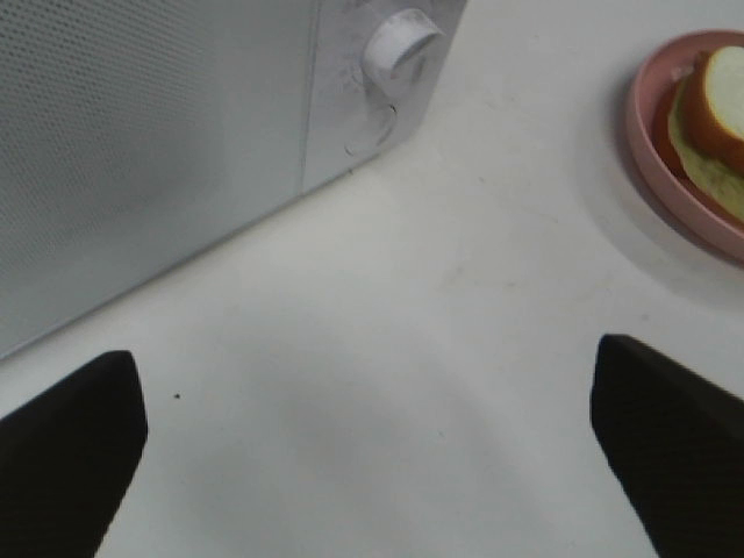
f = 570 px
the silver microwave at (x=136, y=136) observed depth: 213 mm
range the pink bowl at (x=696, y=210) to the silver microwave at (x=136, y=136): 315 mm
